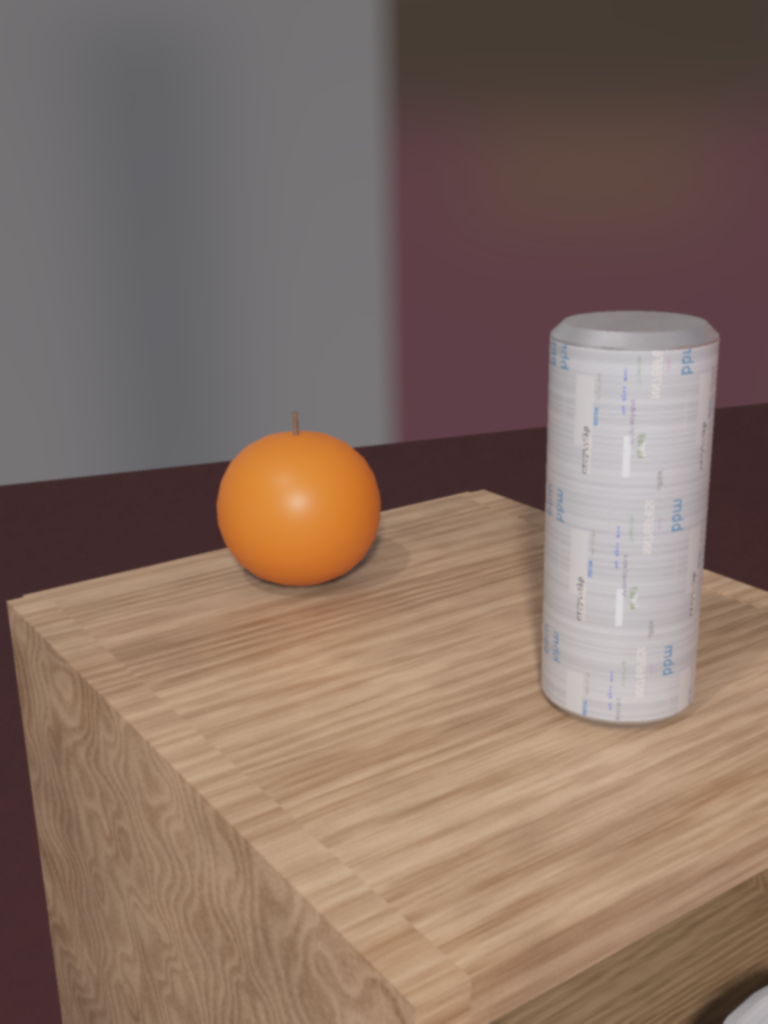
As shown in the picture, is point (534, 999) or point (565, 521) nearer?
point (565, 521)

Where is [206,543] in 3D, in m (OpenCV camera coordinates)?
(-0.629, 0.112, 4.041)

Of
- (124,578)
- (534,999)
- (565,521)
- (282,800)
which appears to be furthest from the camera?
(124,578)

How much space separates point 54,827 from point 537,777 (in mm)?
256

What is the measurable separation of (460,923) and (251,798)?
8.4cm

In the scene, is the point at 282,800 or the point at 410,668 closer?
the point at 282,800

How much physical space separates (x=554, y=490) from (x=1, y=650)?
3.085 meters

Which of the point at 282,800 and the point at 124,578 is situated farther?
the point at 124,578

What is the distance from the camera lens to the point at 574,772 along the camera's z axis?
360 mm

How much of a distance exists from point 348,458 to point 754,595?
0.185m

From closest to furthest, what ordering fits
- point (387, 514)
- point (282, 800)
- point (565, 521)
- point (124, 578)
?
point (282, 800) < point (565, 521) < point (124, 578) < point (387, 514)

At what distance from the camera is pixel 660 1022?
414 millimetres

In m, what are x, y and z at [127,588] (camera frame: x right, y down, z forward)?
(-0.116, 0.035, 0.517)

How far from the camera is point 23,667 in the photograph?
0.502 m

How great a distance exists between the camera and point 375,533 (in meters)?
0.511

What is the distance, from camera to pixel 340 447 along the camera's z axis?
500mm

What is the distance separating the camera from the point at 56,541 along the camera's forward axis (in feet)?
13.430

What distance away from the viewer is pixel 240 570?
1.756ft

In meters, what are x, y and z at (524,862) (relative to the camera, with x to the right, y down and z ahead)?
(0.039, 0.097, 0.316)

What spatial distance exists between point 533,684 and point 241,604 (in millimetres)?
142

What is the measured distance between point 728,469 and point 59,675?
462.3 centimetres

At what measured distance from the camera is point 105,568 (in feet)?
12.540

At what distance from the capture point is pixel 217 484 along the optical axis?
4736 millimetres
